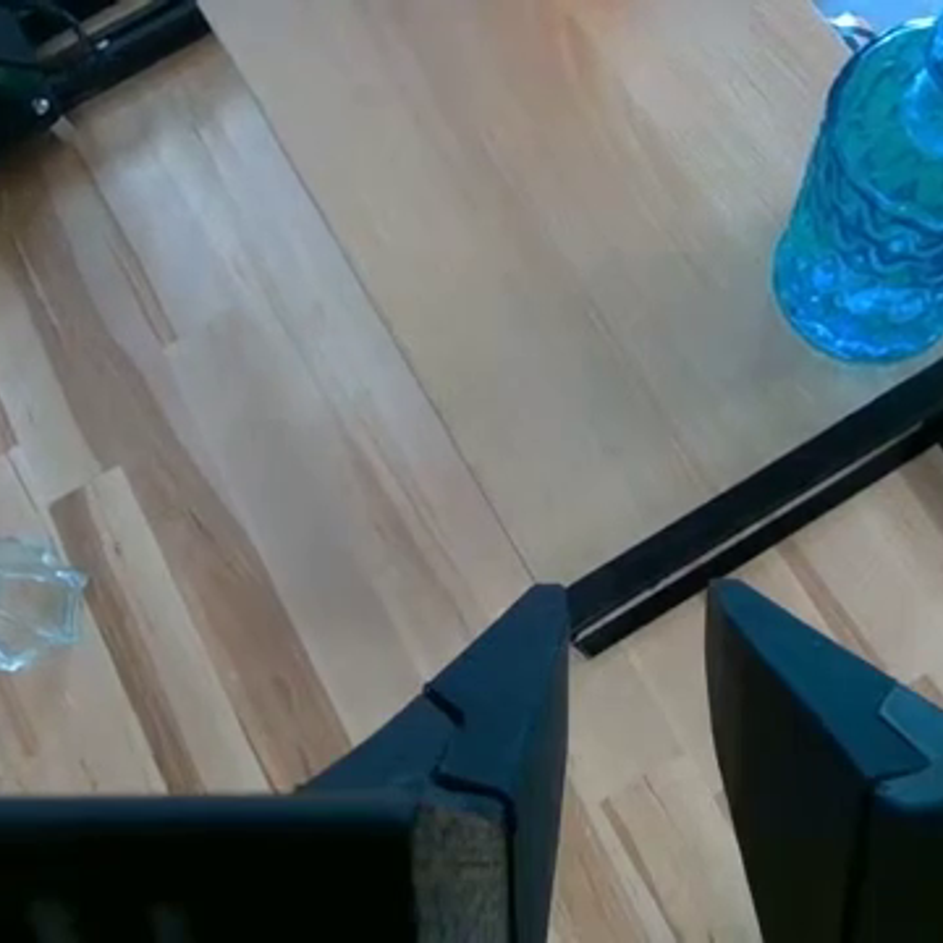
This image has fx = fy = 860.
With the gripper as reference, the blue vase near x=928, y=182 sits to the right.
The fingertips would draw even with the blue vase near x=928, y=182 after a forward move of 4 in.
